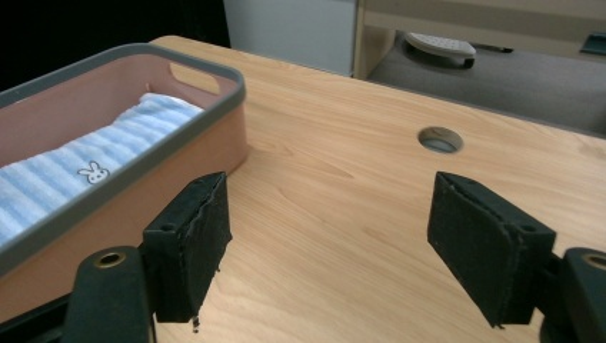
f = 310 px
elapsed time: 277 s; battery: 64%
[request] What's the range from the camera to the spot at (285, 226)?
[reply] It's 10.8 in away.
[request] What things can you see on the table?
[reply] A bin and a striped cloth
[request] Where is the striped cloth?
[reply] The striped cloth is inside the bin on the left side of the table.
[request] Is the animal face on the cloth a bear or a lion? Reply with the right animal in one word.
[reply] Rabbit
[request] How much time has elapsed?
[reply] 277 seconds
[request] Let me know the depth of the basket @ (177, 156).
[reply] I'd estimate 9.6 in.
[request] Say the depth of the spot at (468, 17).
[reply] About 44.8 in.
